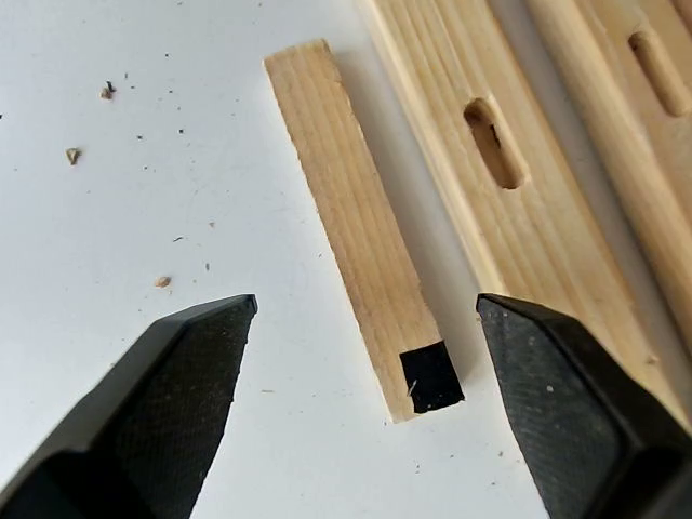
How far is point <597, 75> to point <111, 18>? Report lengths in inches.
9.0 inches.
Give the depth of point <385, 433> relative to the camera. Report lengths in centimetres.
13.6 centimetres.
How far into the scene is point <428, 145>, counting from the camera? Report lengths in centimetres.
13.9 centimetres.
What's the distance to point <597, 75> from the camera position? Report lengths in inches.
5.3 inches.
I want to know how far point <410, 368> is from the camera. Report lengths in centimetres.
12.5 centimetres.
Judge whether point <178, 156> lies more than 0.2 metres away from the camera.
No.
